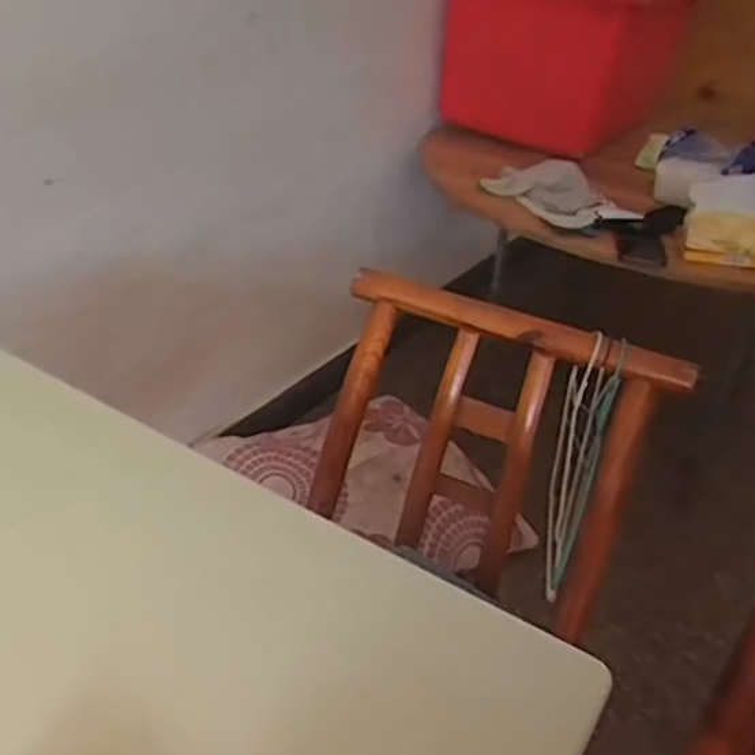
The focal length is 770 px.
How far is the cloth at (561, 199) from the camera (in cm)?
141.1
